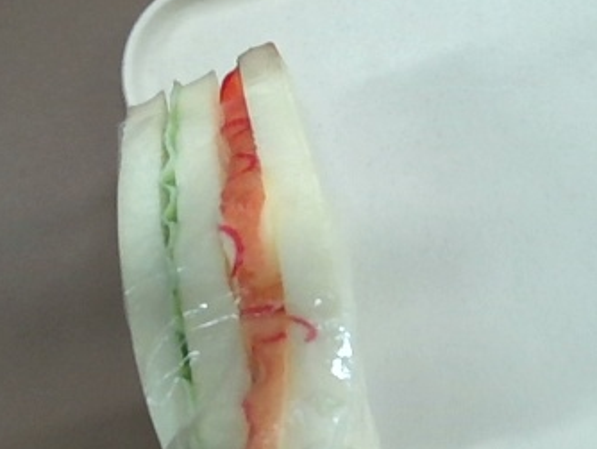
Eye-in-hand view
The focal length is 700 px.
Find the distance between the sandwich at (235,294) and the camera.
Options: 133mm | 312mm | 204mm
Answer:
133mm
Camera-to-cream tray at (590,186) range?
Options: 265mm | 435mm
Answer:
265mm
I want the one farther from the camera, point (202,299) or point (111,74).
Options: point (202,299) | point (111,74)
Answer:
point (111,74)
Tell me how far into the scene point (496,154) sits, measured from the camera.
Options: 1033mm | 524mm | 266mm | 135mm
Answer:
266mm
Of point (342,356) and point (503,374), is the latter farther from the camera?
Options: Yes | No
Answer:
Yes
